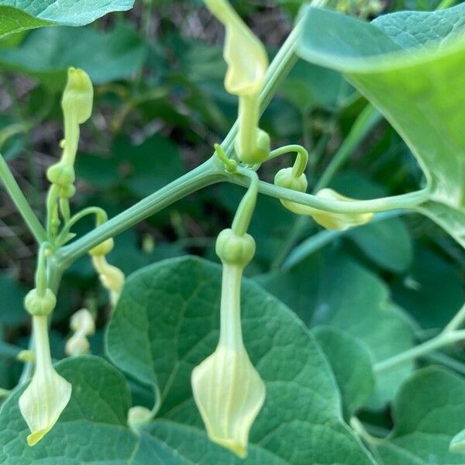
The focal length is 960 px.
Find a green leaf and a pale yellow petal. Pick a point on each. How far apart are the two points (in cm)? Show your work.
Green leaf: pixel (272, 343), depth ≈ 16.2 cm
Pale yellow petal: pixel (43, 388), depth ≈ 13.0 cm
Offset across the image ≈ 3.2 cm
Depth offset = 16.2 − 13.0 = 3.2 cm
Total distance = √(offset across the image² + depth offset²) = √(3.2² + 3.2²) = 4.5 cm
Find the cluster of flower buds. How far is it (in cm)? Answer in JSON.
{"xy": [70, 143], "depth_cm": 14.6}
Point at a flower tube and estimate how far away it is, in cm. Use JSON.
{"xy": [231, 359], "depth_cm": 11.7}
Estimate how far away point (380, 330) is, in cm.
21.9
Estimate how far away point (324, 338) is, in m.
0.193
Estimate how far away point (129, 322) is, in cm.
16.6
